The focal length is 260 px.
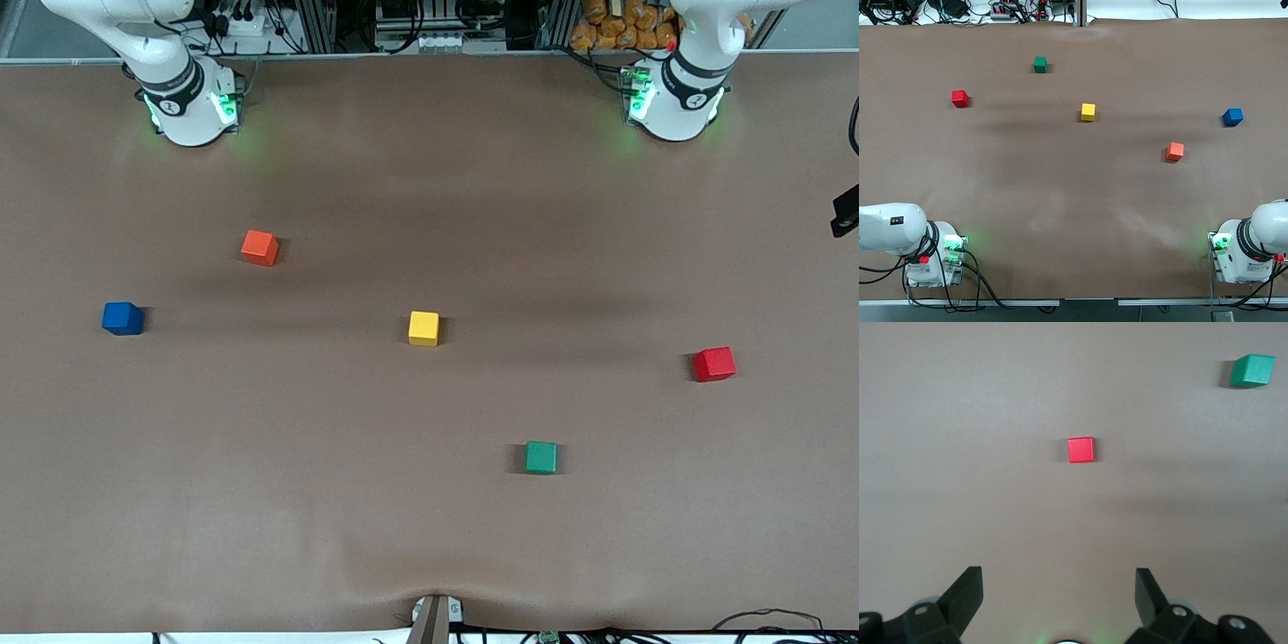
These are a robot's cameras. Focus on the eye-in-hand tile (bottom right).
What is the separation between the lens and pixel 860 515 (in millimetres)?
641

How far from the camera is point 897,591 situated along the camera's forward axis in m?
0.686

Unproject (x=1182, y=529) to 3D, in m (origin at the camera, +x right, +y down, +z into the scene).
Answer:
(0.254, 0.101, 0.610)

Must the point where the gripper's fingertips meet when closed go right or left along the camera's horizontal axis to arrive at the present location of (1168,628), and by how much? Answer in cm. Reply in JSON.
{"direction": "right", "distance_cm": 4.4}

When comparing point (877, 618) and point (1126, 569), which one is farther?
point (1126, 569)

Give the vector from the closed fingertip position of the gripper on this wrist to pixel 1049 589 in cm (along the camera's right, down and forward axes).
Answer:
(-5.5, 20.4, 49.8)

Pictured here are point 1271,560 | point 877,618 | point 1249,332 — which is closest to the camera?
point 877,618

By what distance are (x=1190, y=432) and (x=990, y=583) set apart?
0.604m

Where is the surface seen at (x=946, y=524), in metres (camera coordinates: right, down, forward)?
(-0.317, 0.096, 0.636)

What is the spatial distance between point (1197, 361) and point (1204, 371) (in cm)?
2.4

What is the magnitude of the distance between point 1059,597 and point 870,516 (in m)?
0.515

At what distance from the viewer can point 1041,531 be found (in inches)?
24.72

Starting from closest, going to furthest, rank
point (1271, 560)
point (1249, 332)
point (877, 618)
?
point (877, 618) → point (1249, 332) → point (1271, 560)

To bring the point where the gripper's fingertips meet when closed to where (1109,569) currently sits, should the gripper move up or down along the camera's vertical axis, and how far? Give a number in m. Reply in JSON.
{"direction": "down", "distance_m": 0.145}

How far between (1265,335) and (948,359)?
2.137 feet

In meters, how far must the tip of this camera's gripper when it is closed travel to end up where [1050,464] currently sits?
0.444

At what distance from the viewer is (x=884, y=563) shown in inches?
26.29

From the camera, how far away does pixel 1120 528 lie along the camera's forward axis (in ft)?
2.024

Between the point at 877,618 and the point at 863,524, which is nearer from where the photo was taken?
the point at 877,618

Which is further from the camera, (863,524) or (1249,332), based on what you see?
(863,524)

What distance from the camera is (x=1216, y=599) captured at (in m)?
0.646

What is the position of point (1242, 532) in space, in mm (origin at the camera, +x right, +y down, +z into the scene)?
(394, 111, 606)

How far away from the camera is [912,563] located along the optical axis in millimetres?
664

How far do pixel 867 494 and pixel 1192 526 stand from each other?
0.786m

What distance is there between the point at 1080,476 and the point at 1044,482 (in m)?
0.085

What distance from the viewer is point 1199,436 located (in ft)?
1.846

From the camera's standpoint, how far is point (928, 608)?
105 mm
